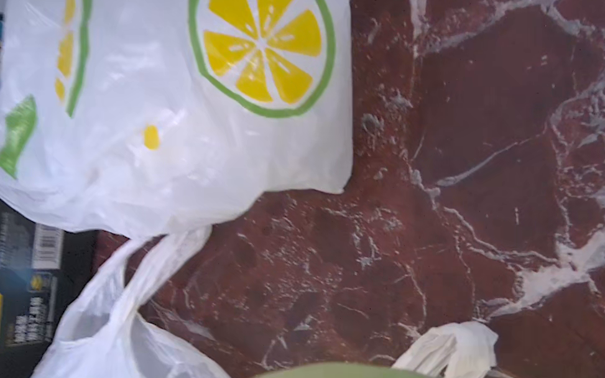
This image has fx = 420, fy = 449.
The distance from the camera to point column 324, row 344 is 26 cm.
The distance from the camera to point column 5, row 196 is 35 cm.
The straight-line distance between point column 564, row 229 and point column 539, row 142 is 4 cm.
